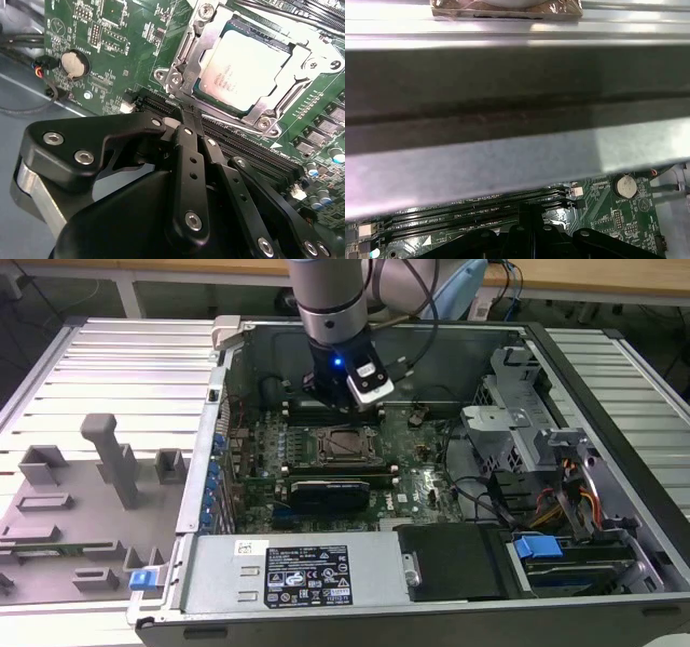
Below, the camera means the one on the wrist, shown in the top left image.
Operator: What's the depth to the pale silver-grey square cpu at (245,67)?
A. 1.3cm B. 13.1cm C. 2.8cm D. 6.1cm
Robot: B.
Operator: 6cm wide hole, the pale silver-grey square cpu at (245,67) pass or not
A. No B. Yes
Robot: B.
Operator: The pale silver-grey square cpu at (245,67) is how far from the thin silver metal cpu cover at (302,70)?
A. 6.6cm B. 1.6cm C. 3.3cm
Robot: C.
